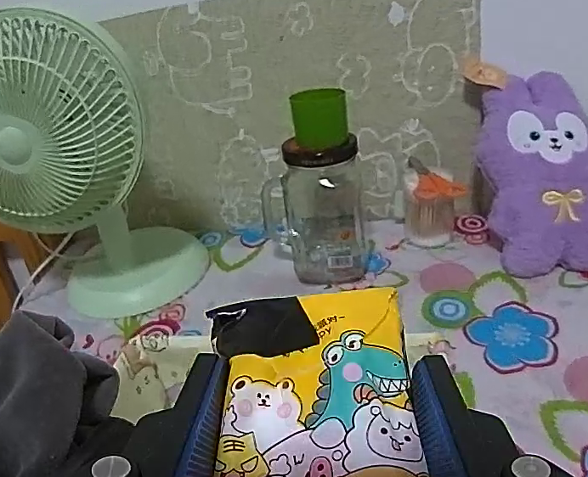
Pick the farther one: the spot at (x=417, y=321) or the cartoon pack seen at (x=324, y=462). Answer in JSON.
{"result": "spot at (x=417, y=321)"}

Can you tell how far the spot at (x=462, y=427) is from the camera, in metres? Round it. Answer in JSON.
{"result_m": 0.09}

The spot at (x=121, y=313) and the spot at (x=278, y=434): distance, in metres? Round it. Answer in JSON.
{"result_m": 0.45}

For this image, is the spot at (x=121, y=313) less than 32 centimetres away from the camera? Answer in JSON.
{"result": false}

